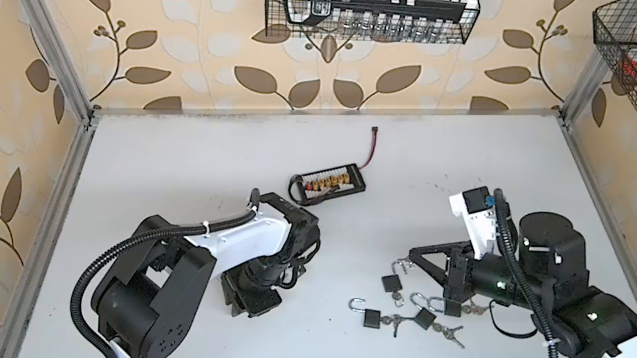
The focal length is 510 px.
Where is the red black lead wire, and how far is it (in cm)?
(375, 130), 118.9 cm
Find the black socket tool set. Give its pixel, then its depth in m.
(370, 7), 0.875 m
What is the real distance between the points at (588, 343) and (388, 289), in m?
0.429
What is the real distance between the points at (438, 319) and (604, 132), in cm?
62.1
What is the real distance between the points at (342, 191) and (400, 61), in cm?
33.7
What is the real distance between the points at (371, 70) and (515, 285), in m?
0.667
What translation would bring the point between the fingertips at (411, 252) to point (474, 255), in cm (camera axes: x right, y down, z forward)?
6.5, -1.0, -8.0
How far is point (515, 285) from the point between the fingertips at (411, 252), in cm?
15.4
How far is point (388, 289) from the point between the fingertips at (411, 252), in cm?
21.5
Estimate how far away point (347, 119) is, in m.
1.238
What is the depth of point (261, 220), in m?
0.655
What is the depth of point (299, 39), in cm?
112.4
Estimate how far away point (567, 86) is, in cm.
119.4
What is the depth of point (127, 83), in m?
1.213
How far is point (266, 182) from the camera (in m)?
1.095
